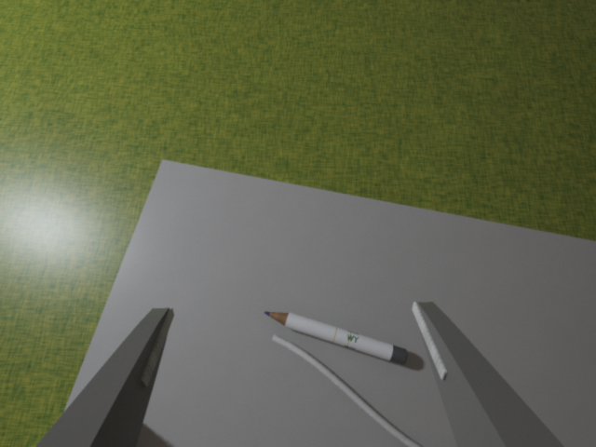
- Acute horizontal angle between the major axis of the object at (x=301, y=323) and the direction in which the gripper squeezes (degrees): 18
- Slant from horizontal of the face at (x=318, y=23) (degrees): 0
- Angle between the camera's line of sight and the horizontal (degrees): 71
